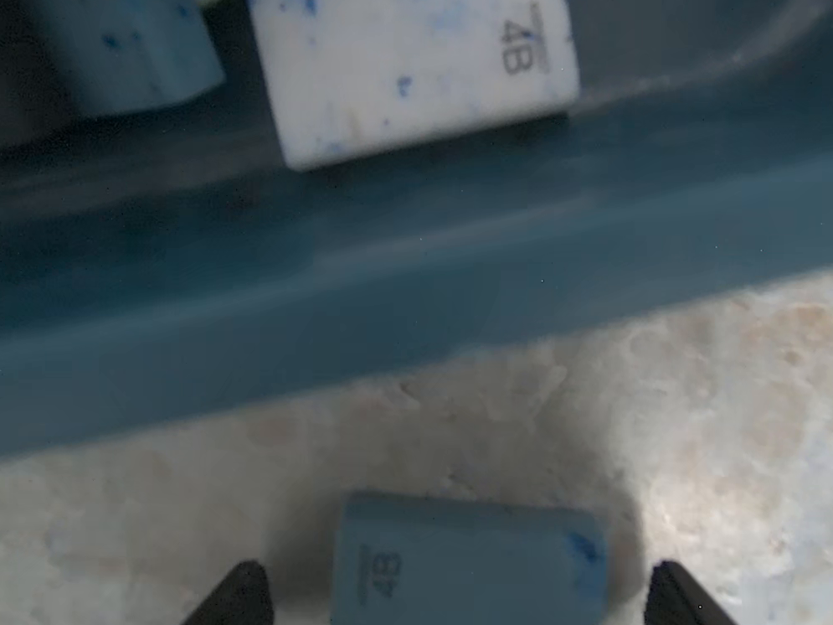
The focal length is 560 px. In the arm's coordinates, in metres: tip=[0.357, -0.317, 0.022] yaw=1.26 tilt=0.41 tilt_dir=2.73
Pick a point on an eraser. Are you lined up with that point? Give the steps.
Eraser: pixel (467, 588)
Where the gripper would land: (463, 582)
Offset right in the image ≈ 0.000 m
Offset up in the image ≈ 0.002 m
Image right, in the arm's axes = (cos(yaw), sin(yaw)) = (cos(1.26), sin(1.26)) = (0.306, 0.952)
Image up, in the arm's axes = (-sin(yaw), cos(yaw)) = (-0.952, 0.306)
Move = offset right · image right + offset up · image up = 0.000 · (0.306, 0.952) + 0.002 · (-0.952, 0.306) = (-0.002, 0.001) m
Goal = tip + move = (0.357, -0.317) + (-0.002, 0.001) = (0.355, -0.316) m
Distance to move = √((-0.002)² + 0.001²) = 0.002 m
Lined up (within 0.02 m)? 0.002 < 0.02, so yes
